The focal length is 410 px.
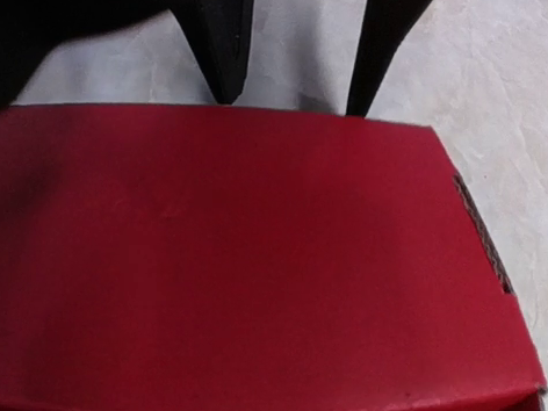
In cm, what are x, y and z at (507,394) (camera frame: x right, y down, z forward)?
(4.4, 3.4, 6.1)

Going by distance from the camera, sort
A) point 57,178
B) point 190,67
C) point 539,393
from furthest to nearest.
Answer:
point 190,67 → point 57,178 → point 539,393

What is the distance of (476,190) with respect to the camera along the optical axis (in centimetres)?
13.7

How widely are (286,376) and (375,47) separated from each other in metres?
0.078

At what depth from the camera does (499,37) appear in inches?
6.85

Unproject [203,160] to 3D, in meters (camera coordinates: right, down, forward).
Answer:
(-0.016, -0.010, 0.093)

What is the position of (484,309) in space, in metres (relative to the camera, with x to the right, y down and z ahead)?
(0.043, 0.020, 0.074)

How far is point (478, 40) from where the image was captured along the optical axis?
0.555ft

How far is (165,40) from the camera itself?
0.138 metres

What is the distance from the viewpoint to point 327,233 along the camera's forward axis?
8.3cm

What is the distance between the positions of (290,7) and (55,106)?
0.330 ft

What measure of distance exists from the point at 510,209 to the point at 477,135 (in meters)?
0.031

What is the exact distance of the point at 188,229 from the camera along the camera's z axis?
7.9 centimetres

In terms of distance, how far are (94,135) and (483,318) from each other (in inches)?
3.86

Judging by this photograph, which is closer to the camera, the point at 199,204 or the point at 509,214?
the point at 199,204

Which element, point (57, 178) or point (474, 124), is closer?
point (57, 178)

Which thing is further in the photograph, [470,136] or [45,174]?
[470,136]

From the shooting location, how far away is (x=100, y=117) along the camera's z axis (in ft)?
0.328

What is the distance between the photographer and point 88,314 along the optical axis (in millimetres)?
62

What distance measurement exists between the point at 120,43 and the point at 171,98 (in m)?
0.033

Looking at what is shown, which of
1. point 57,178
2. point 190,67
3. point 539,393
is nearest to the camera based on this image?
point 539,393

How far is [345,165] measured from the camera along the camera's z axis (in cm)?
10.0
